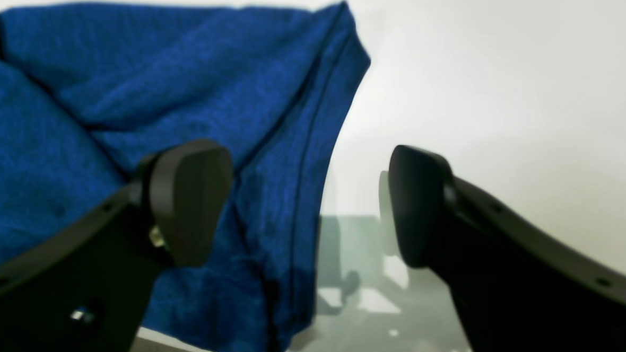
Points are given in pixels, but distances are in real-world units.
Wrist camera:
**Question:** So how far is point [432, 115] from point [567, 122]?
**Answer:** 7.4 centimeters

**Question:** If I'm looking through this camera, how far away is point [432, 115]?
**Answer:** 16.3 centimeters

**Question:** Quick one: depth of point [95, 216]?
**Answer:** 6.7 centimeters

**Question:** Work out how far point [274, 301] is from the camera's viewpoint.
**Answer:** 17.8 centimeters

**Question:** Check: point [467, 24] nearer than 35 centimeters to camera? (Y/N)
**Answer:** Y

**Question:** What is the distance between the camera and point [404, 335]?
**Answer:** 17.7 centimeters

